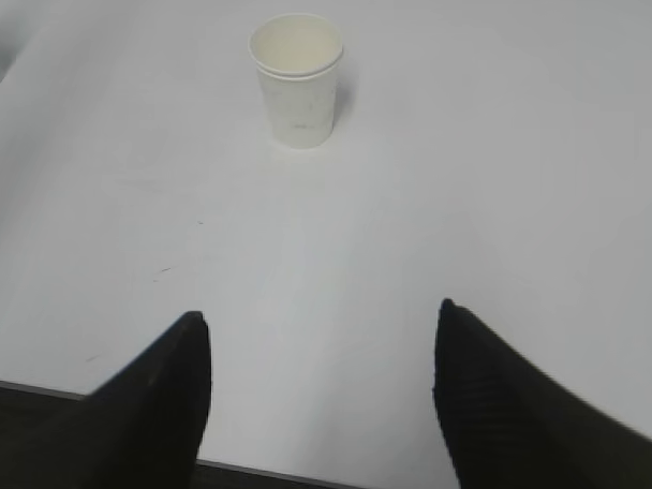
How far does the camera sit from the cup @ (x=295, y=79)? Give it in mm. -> The cup @ (x=295, y=79) sits about 380 mm away.
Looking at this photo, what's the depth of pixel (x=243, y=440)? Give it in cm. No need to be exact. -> Roughly 32 cm from the viewpoint.
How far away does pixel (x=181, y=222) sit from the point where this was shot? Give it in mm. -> 407 mm from the camera.
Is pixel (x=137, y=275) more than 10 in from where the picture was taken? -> yes
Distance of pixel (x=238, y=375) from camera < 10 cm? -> no
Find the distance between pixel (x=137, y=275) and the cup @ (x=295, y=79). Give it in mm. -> roughly 181 mm
